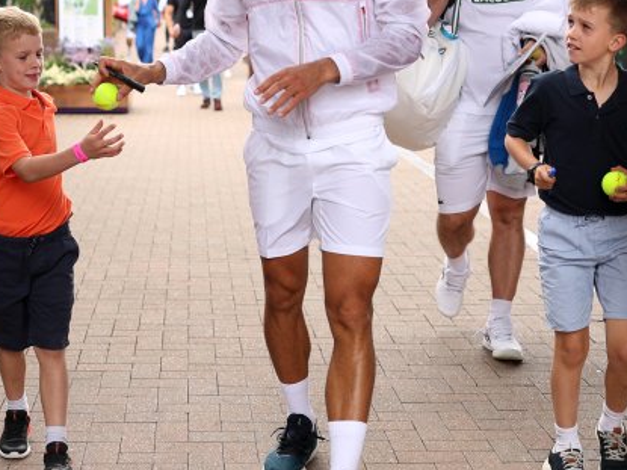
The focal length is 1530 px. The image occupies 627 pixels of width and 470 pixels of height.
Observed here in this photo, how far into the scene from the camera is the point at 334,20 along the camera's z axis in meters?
4.83

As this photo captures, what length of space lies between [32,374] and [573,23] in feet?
9.95

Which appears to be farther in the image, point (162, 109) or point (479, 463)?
point (162, 109)

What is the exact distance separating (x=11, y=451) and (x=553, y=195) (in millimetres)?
2119

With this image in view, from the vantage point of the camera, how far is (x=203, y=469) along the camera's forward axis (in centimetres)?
543

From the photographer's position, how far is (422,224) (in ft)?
38.0

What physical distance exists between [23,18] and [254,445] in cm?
175

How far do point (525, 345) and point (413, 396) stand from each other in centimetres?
114

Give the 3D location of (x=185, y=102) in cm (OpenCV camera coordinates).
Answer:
(-210, -218, 2535)

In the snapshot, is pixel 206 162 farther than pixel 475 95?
Yes

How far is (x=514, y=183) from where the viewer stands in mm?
6770

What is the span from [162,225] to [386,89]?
678 cm

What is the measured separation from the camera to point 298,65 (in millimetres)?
4682

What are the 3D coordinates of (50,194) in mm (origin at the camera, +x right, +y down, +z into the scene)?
(-899, -141, 5353)

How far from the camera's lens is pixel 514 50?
6676mm

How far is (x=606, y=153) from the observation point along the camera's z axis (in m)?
5.06

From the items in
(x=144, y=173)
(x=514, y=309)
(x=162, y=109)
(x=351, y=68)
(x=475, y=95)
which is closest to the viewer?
(x=351, y=68)

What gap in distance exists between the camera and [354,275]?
4.80m

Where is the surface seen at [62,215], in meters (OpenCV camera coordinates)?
(-0.87, -0.07, 5.41)

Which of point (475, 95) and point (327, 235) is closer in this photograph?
point (327, 235)

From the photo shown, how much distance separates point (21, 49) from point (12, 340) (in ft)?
3.26

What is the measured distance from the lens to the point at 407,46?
478cm

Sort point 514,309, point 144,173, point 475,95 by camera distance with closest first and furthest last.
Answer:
point 475,95 → point 514,309 → point 144,173
